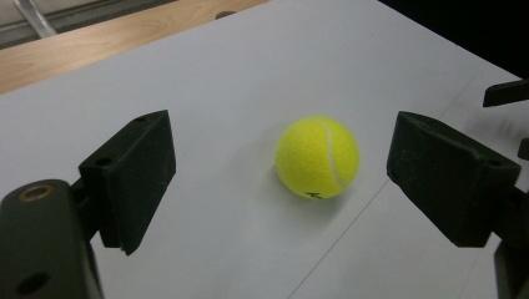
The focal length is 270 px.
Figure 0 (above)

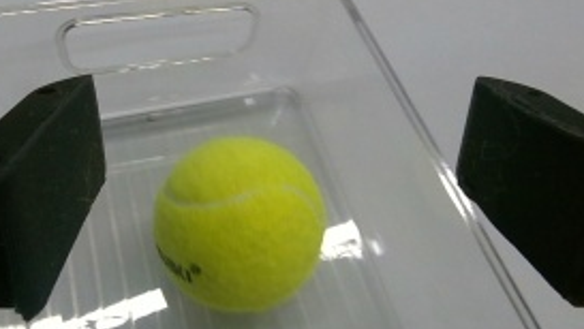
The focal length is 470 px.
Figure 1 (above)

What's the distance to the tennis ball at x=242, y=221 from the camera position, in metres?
I'd say 0.149 m.
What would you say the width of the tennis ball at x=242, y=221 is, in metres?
I'd put it at 0.060 m.
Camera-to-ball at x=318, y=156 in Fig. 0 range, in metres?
Maybe 0.190 m.
